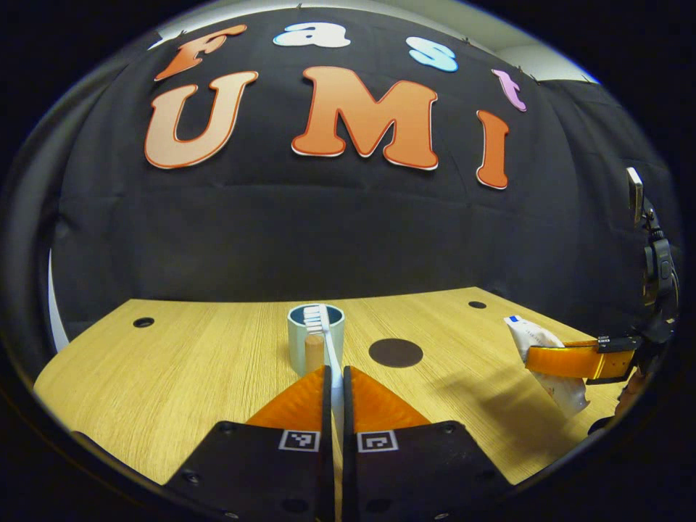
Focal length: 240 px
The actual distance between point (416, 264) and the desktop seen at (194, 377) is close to 0.594 metres.
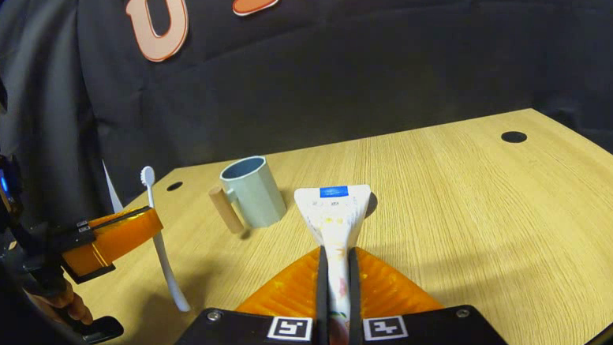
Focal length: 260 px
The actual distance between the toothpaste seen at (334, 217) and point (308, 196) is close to 0.025 metres.
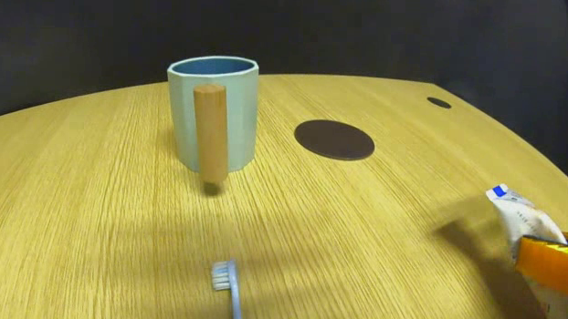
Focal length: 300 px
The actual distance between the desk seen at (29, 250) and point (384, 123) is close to 0.464 metres.
